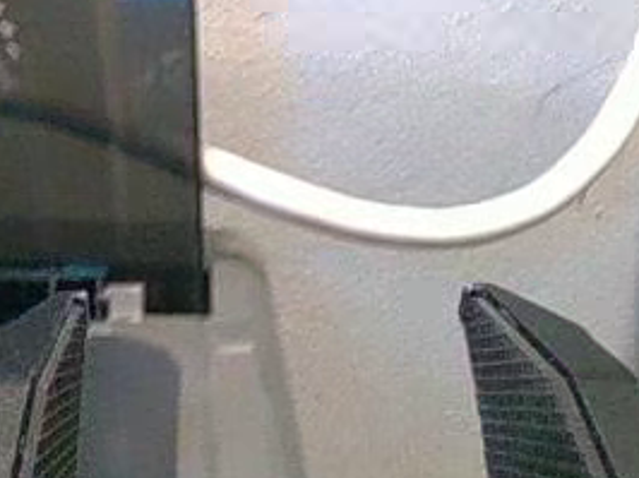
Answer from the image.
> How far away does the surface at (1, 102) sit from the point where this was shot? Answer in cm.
41.7cm
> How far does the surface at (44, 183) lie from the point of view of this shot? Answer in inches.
16.8in
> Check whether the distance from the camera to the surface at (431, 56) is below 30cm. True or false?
false
